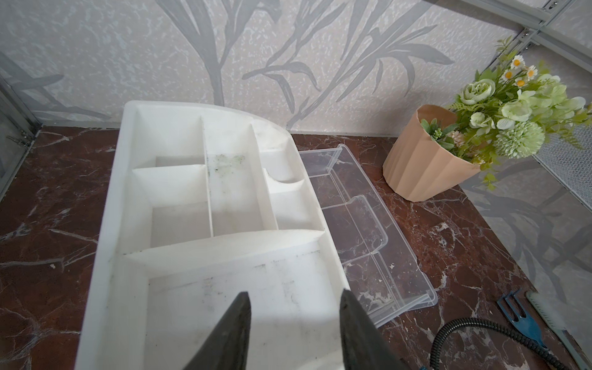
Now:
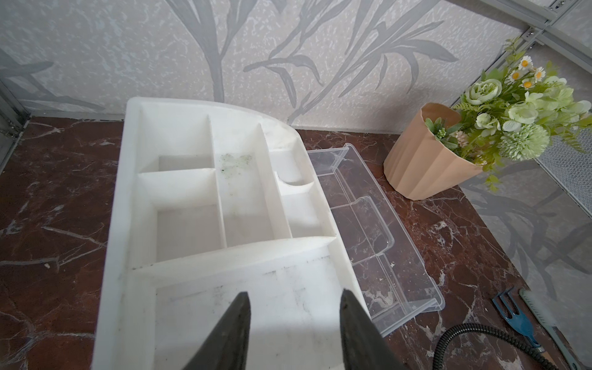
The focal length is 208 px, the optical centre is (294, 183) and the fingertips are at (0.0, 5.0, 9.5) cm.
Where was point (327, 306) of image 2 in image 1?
[315, 299]
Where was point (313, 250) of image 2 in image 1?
[303, 244]
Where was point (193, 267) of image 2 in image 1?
[182, 257]
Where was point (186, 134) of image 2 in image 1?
[181, 135]
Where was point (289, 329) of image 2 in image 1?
[277, 320]
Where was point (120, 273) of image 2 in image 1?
[110, 256]
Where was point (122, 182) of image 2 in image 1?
[116, 176]
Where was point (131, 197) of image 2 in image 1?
[124, 190]
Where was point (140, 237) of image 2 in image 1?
[133, 229]
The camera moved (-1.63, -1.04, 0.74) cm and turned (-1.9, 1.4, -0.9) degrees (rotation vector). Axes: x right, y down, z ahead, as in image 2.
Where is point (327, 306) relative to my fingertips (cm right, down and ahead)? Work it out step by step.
Match in image 1: (315, 299)
Lens distortion: small
Corrected for the turn = (315, 299) rotated by (1.9, -1.4, 0.9) degrees = (308, 290)
Parallax in x = 308 - 327 = -19 px
Pixels from centre = 308 - 294 = 14 px
Depth = (focal length * move right - pixels from centre * move ahead) / parallax = (208 * (-1.63) - 14 * 0.74) / (-19) = (-339.04 - 10.36) / (-19) = -349.4 / (-19) = 18.4 cm
Right of the camera: about 2.9 cm
Down from the camera: about 10.2 cm
Offset = (right, down, depth) - fingertips = (2.9, 10.2, 18.4) - (0.0, 5.0, 9.5) = (2.9, 5.2, 8.9) cm
Would closing now pinch that exact spot? no
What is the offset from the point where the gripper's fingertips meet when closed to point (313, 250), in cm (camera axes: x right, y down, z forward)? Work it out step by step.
Match in image 1: (303, 244)
Lens distortion: small
Corrected for the turn = (303, 244) rotated by (1.9, -1.4, 0.9) degrees = (297, 237)
Parallax in x = 297 - 313 = -16 px
Pixels from centre = 297 - 294 = 3 px
Depth = (focal length * move right - pixels from centre * move ahead) / parallax = (208 * (-1.63) - 3 * 0.74) / (-16) = (-339.04 - 2.22) / (-16) = -341.26 / (-16) = 21.3 cm
Right of the camera: about 1.9 cm
Down from the camera: about 6.4 cm
Offset = (right, down, depth) - fingertips = (1.9, 6.4, 21.3) - (0.0, 5.0, 9.5) = (1.9, 1.4, 11.8) cm
Would closing now pinch that exact spot? no
